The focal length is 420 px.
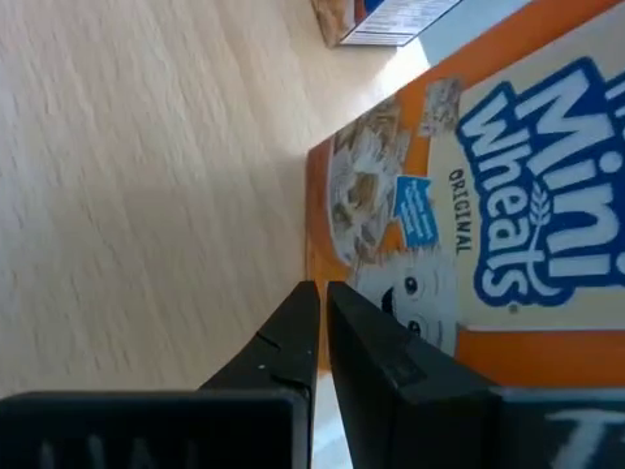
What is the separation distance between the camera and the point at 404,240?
94mm

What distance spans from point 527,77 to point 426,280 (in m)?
0.041

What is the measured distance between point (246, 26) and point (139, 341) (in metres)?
0.105

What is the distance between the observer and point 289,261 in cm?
13.1

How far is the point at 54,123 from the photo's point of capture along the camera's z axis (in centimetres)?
10.1

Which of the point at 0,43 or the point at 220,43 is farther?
the point at 220,43

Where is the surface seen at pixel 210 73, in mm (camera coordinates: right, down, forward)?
(-32, -50, 128)

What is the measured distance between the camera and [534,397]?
0.036 m

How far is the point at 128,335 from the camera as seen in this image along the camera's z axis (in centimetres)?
10.1

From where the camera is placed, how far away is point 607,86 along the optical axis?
0.063m

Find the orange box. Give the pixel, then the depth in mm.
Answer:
(527, 223), 70 mm

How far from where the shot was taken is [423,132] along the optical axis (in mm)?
93

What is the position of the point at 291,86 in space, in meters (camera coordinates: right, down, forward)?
(-0.007, -0.051, 0.145)

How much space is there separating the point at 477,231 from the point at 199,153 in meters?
0.079

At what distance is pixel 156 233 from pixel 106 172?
0.020 meters

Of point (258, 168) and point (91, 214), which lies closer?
point (91, 214)

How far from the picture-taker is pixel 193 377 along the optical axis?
0.354ft

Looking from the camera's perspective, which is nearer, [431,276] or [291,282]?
[431,276]
